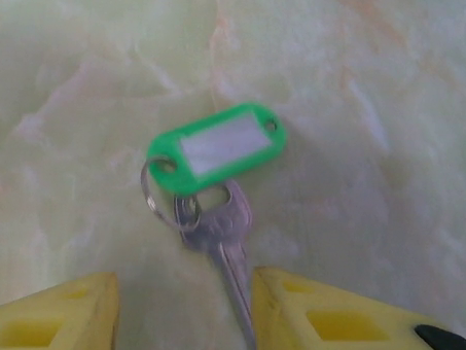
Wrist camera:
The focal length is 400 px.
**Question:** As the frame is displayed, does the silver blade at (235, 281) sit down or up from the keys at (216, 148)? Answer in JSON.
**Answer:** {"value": "down"}

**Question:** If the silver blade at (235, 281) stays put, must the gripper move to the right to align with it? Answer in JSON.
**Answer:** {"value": true}

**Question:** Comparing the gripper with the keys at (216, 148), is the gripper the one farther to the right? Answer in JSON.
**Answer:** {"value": false}

